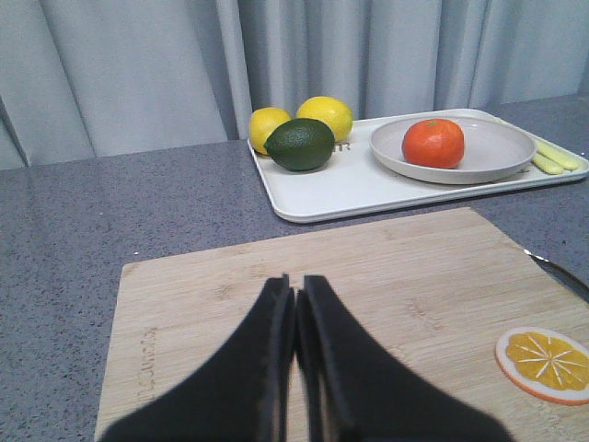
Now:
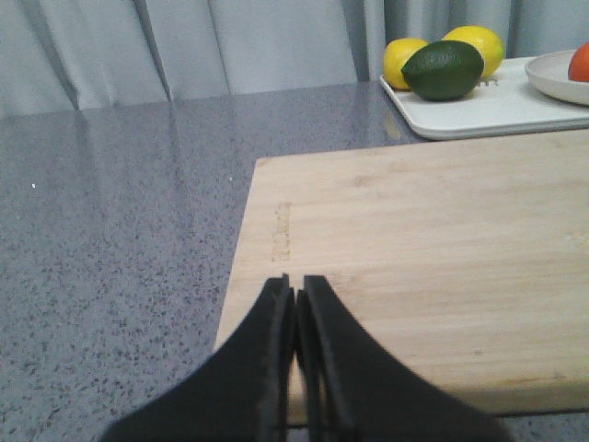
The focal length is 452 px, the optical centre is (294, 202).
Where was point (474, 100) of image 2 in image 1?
[329, 172]
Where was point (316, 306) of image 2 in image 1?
on the gripper
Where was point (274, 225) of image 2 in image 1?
[140, 360]
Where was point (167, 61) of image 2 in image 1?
[20, 127]
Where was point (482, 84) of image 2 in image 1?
[337, 148]
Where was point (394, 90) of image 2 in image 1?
[260, 158]
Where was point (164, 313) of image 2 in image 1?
out of view
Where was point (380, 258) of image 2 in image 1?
hidden
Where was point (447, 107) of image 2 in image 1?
[306, 179]
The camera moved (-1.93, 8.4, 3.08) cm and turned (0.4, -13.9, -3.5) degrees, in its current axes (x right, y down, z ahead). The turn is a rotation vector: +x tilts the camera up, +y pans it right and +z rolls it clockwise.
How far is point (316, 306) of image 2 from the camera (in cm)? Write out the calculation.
Match in image 1: it moves with the camera, so can't triangulate
Depth by eye ≈ 9.4 cm
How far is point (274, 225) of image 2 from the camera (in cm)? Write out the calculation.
Match in image 1: (140, 360)
Lens distortion: small
Corrected for the turn = (140, 360) rotated by (-0.4, 13.9, 3.5) degrees = (246, 349)
Parallax in y = 349 - 225 = 124 px
Pixels from centre = 349 - 202 = 147 px
Depth = (focal length · move down - pixels from centre · move ahead) / parallax = (452 · 8.4 - 147 · 3.08) / 124 = (3796.8 - 452.76) / 124 = 3344.04 / 124 = 27.0 cm
